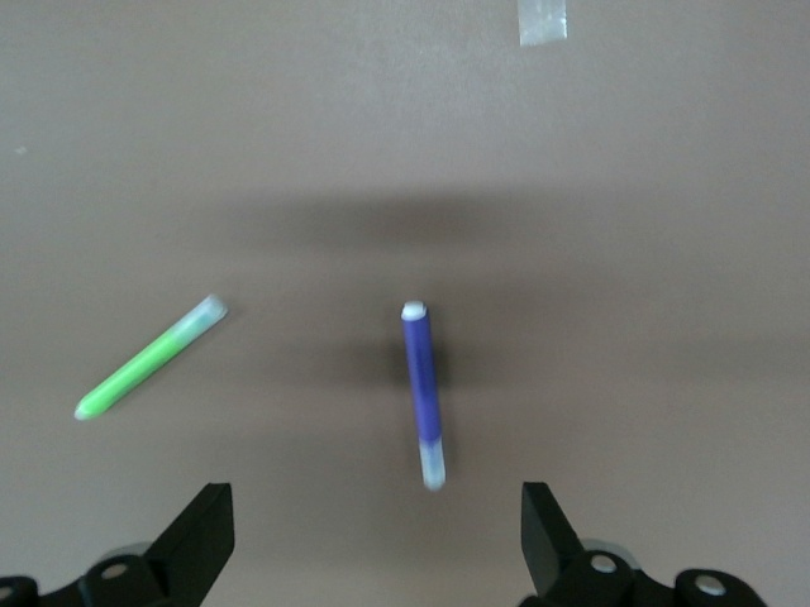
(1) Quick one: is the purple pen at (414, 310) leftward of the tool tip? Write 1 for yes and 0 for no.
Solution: 0
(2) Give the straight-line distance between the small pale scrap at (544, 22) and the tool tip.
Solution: 240 mm
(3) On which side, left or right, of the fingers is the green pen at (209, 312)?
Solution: left
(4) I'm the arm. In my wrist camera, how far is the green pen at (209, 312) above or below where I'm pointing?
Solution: 46 mm up
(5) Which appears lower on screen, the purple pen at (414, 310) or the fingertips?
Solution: the fingertips
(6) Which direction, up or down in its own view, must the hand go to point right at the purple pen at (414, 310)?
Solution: up
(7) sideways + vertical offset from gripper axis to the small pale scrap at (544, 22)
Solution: 80 mm right / 201 mm up
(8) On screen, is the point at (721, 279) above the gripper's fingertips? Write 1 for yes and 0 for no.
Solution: 1
